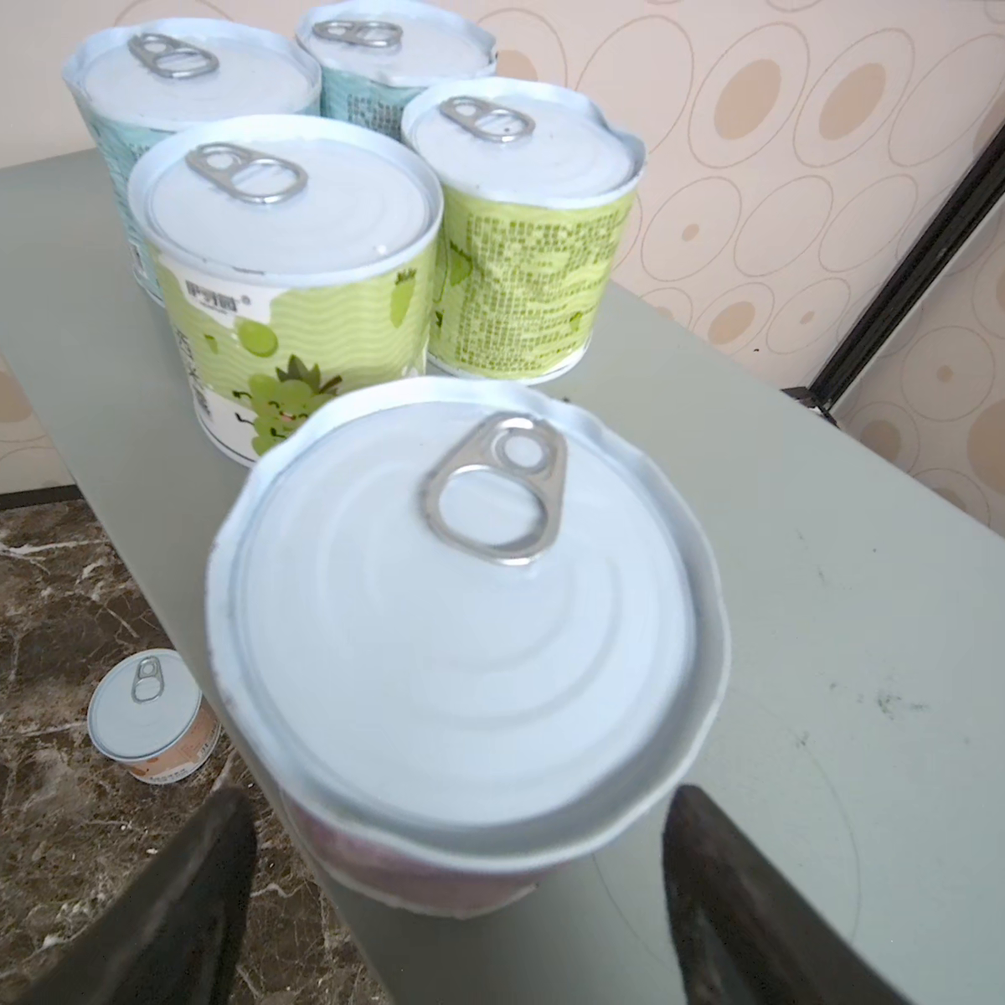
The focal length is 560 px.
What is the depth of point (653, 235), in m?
0.571
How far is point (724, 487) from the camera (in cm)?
18.0
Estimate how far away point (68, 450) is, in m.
0.163
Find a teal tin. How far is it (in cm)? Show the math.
Position in the image: (388, 47)
Endpoints: (322, 70), (494, 70)
Apparent span = 494 - 322 = 172 px
True span ≈ 6.0 cm
Depth = focal length · true span / apparent span = 560 · 6.0 / 172 = 19.5 cm
